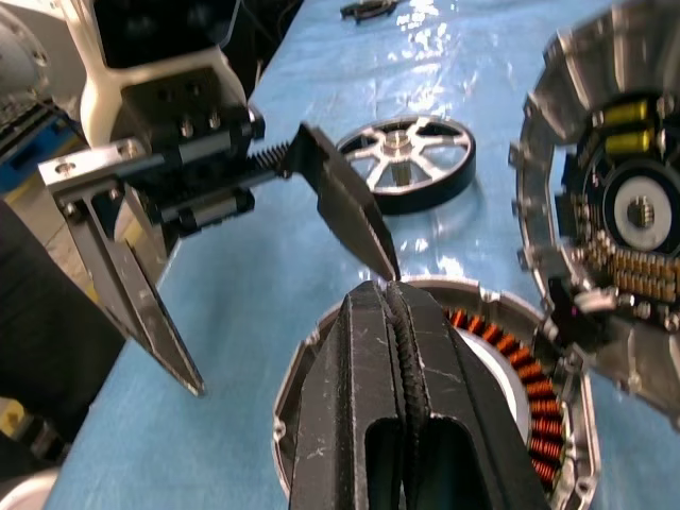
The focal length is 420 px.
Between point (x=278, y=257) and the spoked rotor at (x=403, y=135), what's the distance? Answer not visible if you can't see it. 10.2 cm
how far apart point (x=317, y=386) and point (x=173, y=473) 13.1 cm
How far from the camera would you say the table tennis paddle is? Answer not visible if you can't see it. not visible
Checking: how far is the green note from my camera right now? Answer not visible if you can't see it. not visible
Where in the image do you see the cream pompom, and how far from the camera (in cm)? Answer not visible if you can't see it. not visible
